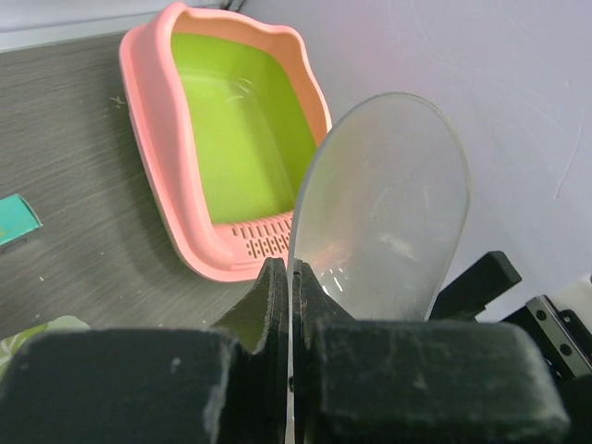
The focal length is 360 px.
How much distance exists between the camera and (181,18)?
1.438ft

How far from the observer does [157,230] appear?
0.48 meters

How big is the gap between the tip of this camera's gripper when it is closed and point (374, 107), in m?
0.08

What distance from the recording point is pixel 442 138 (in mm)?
180

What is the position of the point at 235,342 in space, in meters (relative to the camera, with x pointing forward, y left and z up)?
(0.040, 0.007, -0.013)

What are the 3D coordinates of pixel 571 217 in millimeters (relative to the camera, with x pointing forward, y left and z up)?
(549, -419, 9)

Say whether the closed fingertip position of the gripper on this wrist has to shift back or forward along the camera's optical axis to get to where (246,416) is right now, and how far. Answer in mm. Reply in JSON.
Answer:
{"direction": "back", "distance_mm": 93}

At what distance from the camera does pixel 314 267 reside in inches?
6.89

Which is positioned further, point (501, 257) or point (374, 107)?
point (501, 257)

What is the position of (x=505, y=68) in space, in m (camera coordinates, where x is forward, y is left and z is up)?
(0.505, -0.293, 0.218)

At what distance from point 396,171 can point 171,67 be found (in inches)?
12.79

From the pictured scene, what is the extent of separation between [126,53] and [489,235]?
2.058 feet

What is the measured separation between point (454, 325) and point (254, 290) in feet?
0.26

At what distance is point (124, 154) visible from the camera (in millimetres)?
485

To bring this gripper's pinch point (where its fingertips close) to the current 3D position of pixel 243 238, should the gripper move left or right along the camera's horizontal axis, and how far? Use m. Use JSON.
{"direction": "left", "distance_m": 0.062}

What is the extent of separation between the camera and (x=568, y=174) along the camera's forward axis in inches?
20.57

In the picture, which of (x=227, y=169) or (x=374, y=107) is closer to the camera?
(x=374, y=107)

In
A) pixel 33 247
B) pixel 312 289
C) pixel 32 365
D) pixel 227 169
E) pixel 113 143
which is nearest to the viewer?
pixel 32 365

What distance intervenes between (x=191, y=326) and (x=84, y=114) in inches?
12.17

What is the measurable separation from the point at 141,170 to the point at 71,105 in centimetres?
11.5

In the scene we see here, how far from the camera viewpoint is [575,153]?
50.4 centimetres

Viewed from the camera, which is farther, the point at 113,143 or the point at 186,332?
the point at 113,143

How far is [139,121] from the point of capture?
419mm

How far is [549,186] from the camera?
54.5 cm

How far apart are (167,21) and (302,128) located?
9.92 inches

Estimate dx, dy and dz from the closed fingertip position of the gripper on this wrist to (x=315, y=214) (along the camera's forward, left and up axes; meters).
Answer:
(0.017, -0.012, 0.023)

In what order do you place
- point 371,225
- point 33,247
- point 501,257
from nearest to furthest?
point 371,225 < point 501,257 < point 33,247
